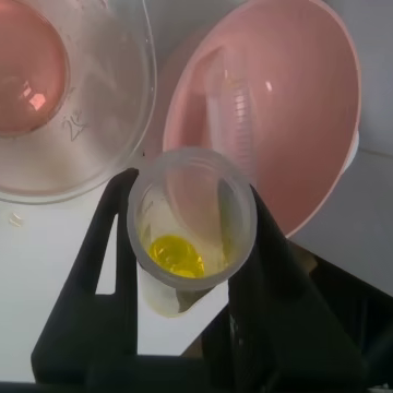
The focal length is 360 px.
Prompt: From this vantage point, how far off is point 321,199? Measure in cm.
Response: Maybe 25.6 centimeters.

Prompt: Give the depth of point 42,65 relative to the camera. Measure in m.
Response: Close to 0.191 meters.

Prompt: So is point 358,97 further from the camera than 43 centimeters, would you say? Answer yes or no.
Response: no

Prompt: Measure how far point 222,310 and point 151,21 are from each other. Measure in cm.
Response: Roughly 27.1 centimeters.

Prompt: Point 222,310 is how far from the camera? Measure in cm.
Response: Estimated at 36.2 centimeters.

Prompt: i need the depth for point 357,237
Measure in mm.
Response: I'd say 600 millimeters.

